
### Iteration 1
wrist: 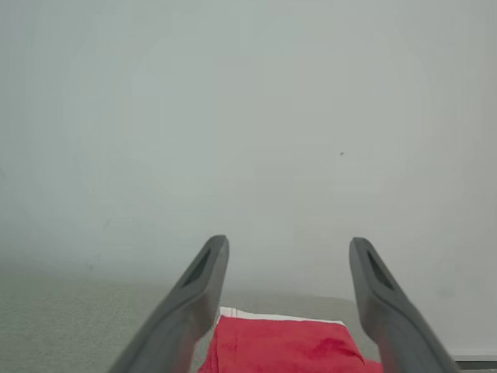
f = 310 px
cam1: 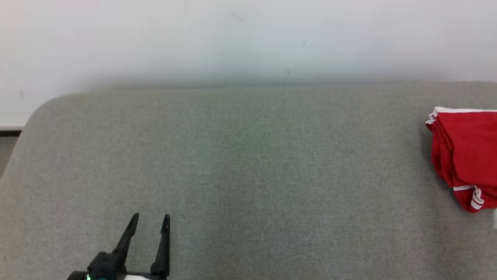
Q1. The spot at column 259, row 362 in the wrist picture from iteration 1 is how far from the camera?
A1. 241 millimeters.

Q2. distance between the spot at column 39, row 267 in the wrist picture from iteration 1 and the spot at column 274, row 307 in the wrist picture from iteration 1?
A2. 460 millimeters.


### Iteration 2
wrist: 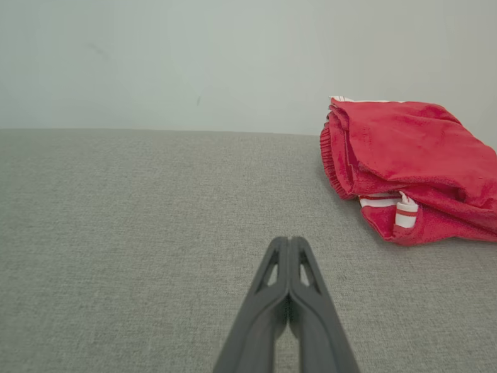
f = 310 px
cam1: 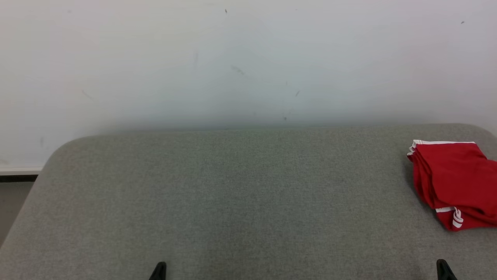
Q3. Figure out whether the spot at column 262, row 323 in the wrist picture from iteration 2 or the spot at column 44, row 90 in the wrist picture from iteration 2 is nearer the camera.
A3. The spot at column 262, row 323 in the wrist picture from iteration 2.

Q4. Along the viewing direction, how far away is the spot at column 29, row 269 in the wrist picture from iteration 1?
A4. 600 millimeters.

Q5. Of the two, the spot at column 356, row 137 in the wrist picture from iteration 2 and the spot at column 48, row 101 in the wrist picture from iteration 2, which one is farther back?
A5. The spot at column 48, row 101 in the wrist picture from iteration 2.

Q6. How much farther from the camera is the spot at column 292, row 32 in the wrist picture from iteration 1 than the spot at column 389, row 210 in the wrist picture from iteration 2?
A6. 255 millimeters.

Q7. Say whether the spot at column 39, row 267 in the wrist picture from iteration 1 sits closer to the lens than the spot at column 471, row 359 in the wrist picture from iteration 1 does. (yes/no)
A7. Yes.

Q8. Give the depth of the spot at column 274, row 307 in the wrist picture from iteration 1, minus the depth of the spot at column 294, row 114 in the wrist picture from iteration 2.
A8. -227 millimeters.

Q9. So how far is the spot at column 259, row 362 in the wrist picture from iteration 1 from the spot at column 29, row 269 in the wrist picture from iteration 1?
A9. 542 millimeters.

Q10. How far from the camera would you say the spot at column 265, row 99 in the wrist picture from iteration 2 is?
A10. 624 millimeters.

